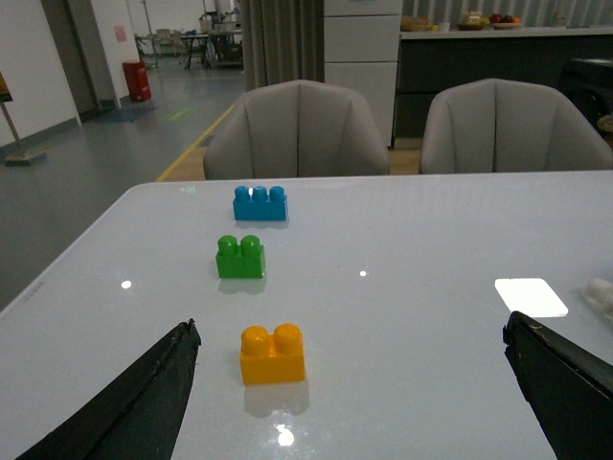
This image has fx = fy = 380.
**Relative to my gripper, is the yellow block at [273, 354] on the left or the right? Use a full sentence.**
Relative to the end effector, the yellow block at [273, 354] falls on the left.

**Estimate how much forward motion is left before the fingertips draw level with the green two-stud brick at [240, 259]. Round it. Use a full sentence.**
Projected onto the approach axis, the distance from the fingertips to the green two-stud brick at [240, 259] comes to 15 inches.

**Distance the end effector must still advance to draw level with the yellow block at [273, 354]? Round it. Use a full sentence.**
Counting only the direction the gripper points, the yellow block at [273, 354] is ahead of the jaw tips by 7 inches.

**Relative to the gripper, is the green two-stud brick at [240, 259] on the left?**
yes

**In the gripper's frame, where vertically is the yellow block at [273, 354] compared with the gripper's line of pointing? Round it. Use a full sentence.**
Relative to where the jaws point in the wrist view, the yellow block at [273, 354] is 9 inches down.

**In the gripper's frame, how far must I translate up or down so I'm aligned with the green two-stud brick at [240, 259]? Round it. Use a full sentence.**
In gripper coordinates, the vertical correction needed to align with the green two-stud brick at [240, 259] is 9 inches down.

